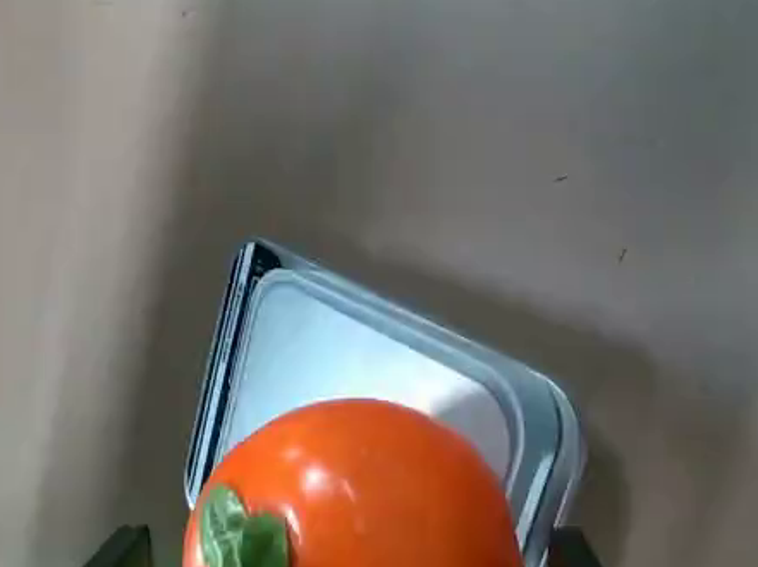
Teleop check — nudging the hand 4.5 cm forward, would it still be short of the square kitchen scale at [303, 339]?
yes

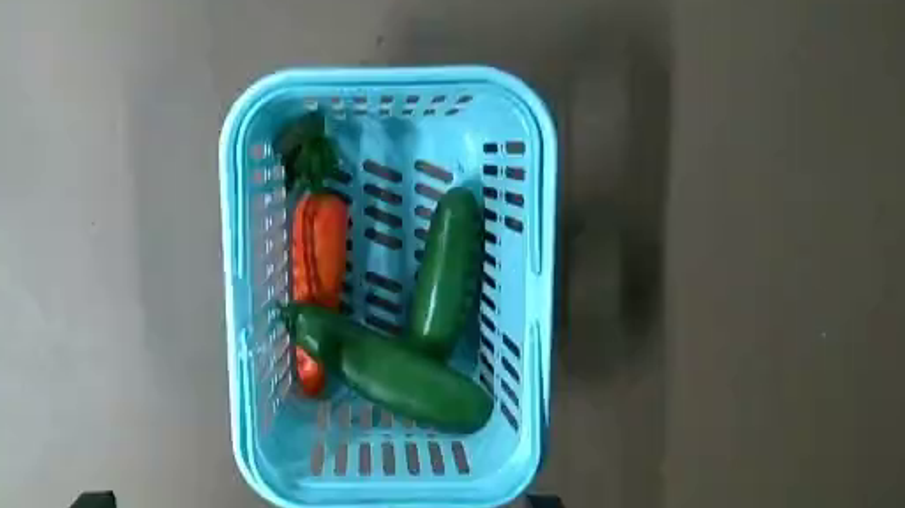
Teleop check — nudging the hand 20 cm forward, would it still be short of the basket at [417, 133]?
yes

